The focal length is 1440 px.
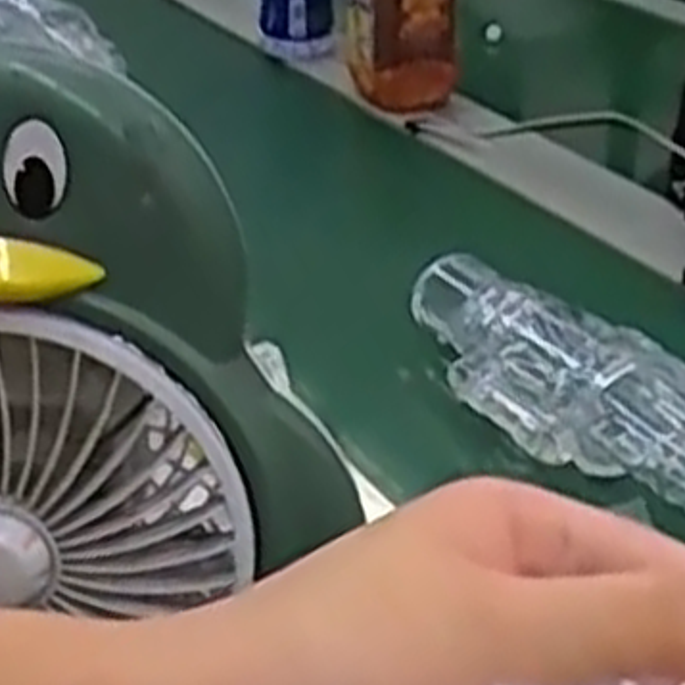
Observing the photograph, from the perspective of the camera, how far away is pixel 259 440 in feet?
1.723

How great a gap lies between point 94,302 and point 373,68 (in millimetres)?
760

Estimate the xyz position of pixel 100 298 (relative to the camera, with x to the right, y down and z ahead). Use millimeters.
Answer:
(-81, -15, 476)

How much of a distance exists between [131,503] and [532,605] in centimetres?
27.5

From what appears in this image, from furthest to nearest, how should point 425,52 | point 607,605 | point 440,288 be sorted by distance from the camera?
1. point 425,52
2. point 440,288
3. point 607,605

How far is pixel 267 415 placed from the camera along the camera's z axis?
52.3cm

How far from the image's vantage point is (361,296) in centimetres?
105.7

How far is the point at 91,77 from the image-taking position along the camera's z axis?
458 millimetres

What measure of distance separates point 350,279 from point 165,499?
567 millimetres

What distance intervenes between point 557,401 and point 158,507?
12.19 inches

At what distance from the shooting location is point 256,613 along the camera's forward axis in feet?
0.835

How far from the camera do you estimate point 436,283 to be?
34.54 inches

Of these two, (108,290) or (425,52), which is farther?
(425,52)

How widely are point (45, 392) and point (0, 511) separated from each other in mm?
44

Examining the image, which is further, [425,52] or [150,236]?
[425,52]

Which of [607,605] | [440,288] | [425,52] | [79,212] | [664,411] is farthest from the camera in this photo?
[425,52]

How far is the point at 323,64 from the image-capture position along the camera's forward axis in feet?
4.487

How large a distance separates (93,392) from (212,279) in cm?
5.7

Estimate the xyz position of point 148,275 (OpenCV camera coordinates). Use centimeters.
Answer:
(-6.6, -2.3, 48.7)

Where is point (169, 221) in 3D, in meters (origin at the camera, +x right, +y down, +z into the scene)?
(-0.058, -0.041, 0.485)

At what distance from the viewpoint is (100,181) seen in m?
0.474

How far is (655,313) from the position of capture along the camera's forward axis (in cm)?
92.7
